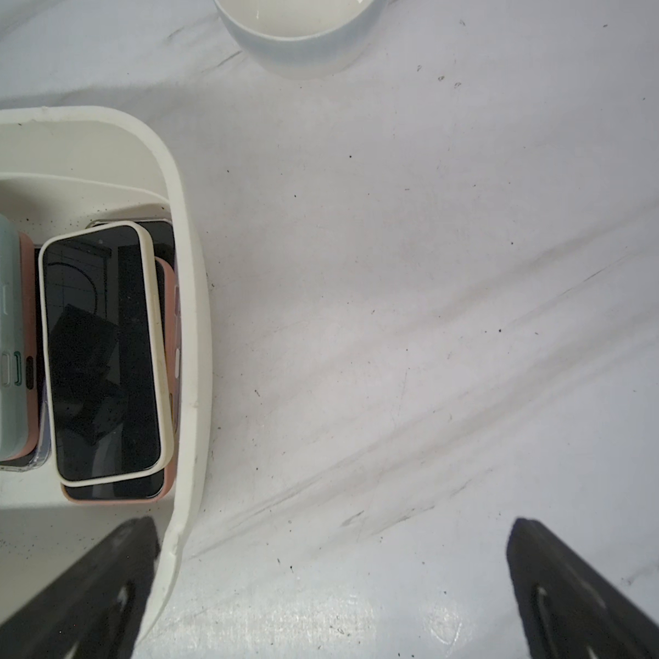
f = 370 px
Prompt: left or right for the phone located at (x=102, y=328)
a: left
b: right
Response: a

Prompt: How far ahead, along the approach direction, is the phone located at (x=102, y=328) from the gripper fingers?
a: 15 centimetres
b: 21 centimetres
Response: a

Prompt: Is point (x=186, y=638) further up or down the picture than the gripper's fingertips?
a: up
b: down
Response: b

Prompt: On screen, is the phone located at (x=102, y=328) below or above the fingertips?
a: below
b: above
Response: b

